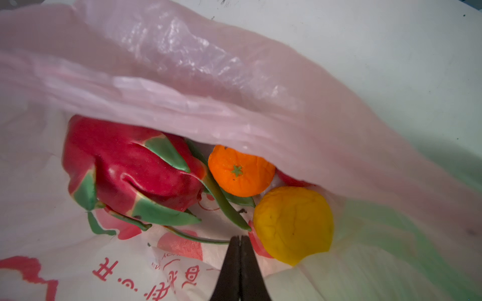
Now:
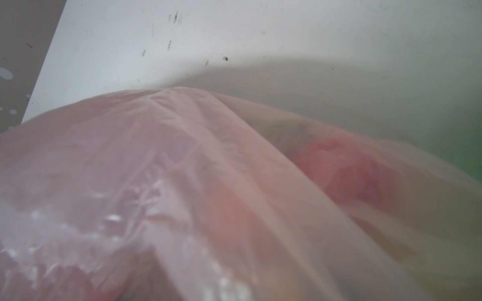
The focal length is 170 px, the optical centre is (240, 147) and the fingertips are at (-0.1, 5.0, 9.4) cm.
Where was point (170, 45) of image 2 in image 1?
[214, 17]
